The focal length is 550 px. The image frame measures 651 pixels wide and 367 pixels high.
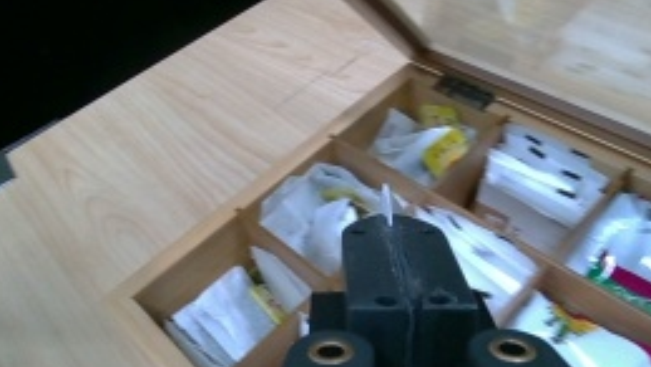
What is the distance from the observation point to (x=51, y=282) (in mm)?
375

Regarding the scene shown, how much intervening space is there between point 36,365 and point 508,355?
344mm

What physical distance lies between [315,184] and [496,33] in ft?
0.399

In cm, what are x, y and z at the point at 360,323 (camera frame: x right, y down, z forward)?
(0.5, 2.0, 7.8)

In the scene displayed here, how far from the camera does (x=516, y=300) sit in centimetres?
22.4

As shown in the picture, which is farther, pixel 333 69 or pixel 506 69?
pixel 333 69

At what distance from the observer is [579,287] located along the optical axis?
0.227m

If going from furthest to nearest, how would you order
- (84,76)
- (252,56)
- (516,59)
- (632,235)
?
(84,76)
(252,56)
(516,59)
(632,235)

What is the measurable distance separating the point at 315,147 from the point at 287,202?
0.035 m

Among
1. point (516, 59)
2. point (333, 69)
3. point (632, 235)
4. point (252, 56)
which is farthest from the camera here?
point (252, 56)

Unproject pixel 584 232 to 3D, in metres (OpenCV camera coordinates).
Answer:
(0.120, 0.023, 0.247)

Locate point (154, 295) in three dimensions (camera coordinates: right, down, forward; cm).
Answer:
(-8.4, 5.5, 26.8)

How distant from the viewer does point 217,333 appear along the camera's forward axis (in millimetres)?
268

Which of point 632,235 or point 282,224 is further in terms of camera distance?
point 282,224

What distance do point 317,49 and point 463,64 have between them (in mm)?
224

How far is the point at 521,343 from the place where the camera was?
6.9cm

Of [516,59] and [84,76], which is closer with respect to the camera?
[516,59]

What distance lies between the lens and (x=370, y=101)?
12.96 inches

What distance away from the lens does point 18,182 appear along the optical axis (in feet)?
1.492

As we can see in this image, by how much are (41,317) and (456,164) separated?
0.282 metres

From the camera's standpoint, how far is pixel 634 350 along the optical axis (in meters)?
0.207

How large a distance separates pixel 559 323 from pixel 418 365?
170mm

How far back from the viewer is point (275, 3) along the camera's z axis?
58.0 centimetres
